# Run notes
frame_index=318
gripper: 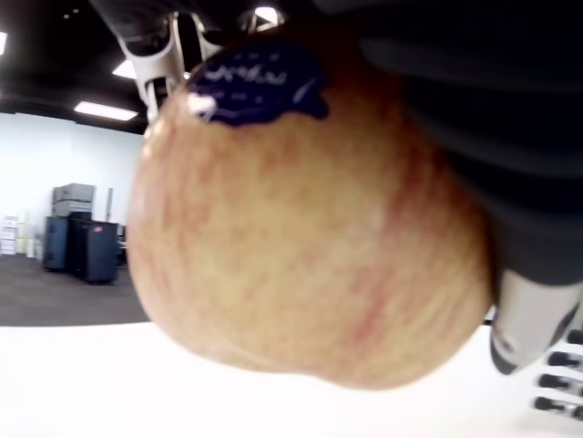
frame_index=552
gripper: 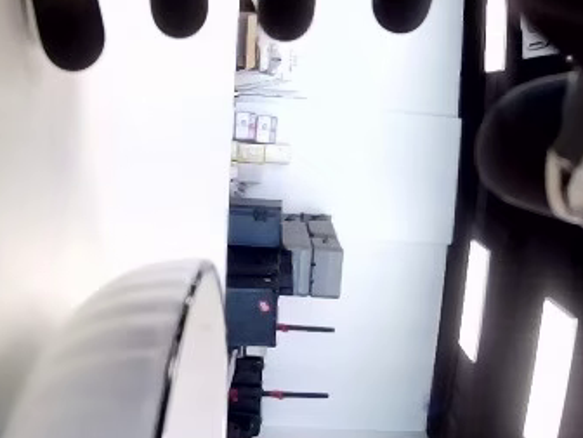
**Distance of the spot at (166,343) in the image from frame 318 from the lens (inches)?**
I'd estimate 20.4 inches.

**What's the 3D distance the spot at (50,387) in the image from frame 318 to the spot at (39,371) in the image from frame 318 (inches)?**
Somewhere around 2.0 inches.

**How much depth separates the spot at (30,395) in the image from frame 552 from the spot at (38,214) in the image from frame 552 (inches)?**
Depth difference is 1.9 inches.

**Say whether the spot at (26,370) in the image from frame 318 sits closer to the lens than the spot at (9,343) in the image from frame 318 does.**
yes

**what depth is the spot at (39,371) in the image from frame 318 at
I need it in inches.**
Close to 12.9 inches.

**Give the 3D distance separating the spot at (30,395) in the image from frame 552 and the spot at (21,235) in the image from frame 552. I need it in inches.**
1.8 inches

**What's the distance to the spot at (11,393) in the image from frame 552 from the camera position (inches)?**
Estimated at 4.7 inches.

